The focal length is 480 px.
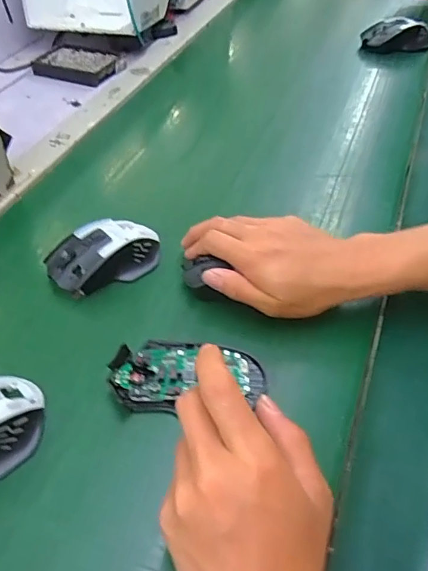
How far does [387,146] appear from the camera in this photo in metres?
0.625

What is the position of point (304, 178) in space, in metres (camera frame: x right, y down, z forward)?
(0.102, -0.125, 0.584)

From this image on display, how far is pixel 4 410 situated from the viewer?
31.4 cm

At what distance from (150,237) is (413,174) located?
33.0 centimetres

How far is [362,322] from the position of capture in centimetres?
42.5

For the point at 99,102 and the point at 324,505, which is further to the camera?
the point at 99,102

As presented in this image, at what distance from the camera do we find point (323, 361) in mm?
395

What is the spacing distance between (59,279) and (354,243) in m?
0.257

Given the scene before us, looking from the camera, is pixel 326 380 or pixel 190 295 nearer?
pixel 326 380

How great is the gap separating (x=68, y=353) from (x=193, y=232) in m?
0.161

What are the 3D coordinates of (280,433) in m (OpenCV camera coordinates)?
(0.035, 0.081, 0.267)

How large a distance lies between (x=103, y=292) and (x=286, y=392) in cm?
18.6

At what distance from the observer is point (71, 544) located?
0.925 feet

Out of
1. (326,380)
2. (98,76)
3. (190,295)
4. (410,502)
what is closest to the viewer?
(410,502)

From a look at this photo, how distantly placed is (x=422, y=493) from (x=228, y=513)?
0.549 ft

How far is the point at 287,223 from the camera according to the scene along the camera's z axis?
418 millimetres

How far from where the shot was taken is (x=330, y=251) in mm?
395

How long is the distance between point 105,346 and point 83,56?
61.7 cm

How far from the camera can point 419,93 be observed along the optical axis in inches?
29.06

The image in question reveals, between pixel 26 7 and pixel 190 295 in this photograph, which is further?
pixel 26 7

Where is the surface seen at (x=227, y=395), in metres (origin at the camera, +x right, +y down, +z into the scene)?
(0.005, 0.055, 0.241)

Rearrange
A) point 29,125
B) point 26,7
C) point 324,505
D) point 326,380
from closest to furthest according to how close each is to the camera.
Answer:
point 324,505, point 326,380, point 29,125, point 26,7

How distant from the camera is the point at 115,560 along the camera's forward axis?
27.9 cm
